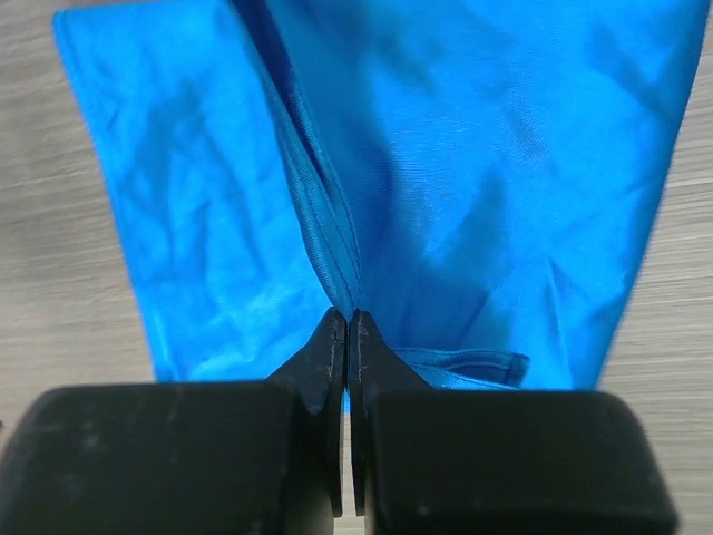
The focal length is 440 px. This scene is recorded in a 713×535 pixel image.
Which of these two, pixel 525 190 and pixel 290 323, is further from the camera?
pixel 290 323

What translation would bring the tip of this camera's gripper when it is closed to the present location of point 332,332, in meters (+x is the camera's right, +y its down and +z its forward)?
(-0.004, 0.000, -0.032)

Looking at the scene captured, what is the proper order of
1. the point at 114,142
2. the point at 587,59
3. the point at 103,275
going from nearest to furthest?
the point at 587,59, the point at 114,142, the point at 103,275

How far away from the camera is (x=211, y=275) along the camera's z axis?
260mm

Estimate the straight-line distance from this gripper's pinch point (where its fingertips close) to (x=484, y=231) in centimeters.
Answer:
10.1

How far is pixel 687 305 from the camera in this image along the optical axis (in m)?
0.236

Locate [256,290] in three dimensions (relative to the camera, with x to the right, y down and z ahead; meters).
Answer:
(-0.061, 0.014, 0.261)

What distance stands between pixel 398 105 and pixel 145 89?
12.7 cm

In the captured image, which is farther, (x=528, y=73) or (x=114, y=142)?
(x=114, y=142)

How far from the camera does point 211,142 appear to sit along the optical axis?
0.225 meters

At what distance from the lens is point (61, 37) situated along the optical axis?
21.2 cm

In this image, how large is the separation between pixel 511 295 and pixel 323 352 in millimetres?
156

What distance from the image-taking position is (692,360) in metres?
0.250

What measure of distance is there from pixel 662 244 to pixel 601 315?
4.7 cm

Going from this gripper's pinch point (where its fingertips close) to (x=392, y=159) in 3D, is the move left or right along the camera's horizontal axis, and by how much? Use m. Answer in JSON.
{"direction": "right", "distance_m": 0.019}

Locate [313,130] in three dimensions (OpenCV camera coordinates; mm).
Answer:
(-21, -63, 202)

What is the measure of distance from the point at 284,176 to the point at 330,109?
4.4 cm

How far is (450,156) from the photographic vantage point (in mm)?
205

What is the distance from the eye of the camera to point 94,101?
0.223 m

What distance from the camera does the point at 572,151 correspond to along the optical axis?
0.653 feet

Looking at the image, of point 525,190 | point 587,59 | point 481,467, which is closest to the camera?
point 481,467

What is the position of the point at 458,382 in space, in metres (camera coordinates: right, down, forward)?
(0.056, 0.065, 0.243)

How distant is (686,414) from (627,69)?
8.38 inches

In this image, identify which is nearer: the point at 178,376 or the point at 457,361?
the point at 457,361

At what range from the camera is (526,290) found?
22.7 cm

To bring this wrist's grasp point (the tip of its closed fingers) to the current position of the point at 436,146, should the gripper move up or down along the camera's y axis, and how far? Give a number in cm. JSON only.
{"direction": "up", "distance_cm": 7.4}
